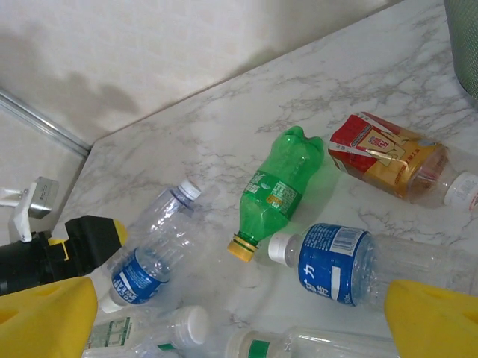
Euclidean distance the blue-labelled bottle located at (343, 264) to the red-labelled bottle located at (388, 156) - 10.4 cm.
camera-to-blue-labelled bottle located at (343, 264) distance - 22.6 cm.
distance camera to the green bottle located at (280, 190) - 31.1 cm.
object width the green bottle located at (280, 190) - 5.8 cm.
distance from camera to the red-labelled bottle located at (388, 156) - 25.7 cm.
